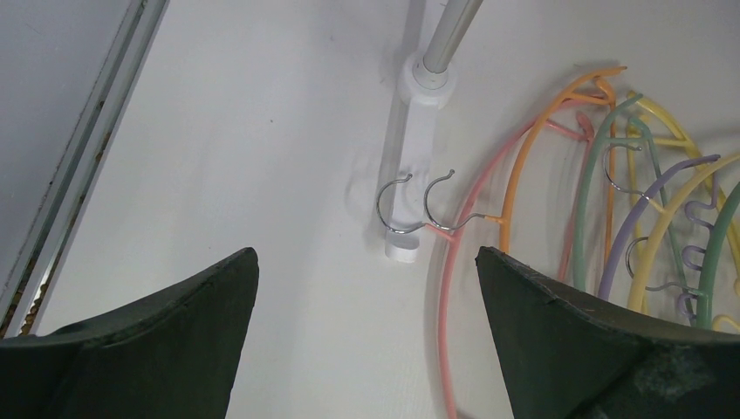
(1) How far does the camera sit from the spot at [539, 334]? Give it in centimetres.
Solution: 9.6 centimetres.
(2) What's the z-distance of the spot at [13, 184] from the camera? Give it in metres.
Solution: Estimated at 0.346 metres.
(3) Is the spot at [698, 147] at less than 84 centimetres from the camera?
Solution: yep
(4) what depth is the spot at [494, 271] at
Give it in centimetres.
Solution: The depth is 13.1 centimetres.
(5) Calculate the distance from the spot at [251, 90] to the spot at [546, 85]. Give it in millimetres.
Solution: My estimate is 317 millimetres.
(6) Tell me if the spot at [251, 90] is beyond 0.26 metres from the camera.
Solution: yep
